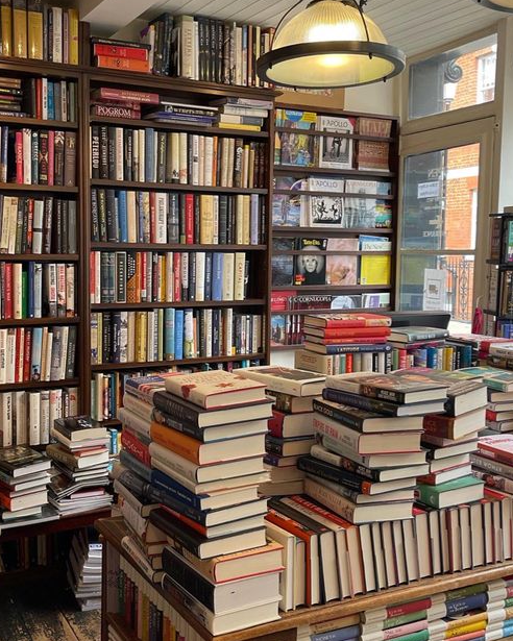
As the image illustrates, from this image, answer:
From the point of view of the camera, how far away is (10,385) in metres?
3.63

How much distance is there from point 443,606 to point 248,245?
2.62 metres

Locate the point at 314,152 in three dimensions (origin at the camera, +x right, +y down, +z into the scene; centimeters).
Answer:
(35, -101, 470)

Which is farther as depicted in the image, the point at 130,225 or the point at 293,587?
the point at 130,225

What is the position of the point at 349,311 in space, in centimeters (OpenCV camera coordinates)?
(59, -6, 493)

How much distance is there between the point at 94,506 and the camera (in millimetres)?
3241

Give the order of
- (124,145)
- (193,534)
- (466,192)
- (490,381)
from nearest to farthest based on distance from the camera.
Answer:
(193,534)
(490,381)
(124,145)
(466,192)

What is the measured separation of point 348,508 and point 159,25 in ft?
9.61

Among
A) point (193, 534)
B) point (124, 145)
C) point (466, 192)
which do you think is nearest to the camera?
point (193, 534)

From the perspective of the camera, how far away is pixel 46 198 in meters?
3.69

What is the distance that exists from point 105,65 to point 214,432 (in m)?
2.67

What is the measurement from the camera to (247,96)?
160 inches

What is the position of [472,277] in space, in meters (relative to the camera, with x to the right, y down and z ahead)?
(1.29, -0.25, 4.60)

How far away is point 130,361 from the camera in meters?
3.92

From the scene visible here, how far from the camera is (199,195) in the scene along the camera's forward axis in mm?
4067

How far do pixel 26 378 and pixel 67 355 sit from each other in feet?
0.72

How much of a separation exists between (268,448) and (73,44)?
8.24 ft

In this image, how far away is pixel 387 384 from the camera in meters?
1.74

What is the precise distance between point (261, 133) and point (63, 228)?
1.21 metres

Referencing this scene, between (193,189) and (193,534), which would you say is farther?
(193,189)

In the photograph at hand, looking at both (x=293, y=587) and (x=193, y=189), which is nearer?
(x=293, y=587)

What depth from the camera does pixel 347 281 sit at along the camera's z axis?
16.2ft

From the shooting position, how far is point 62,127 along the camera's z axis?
3.68 meters
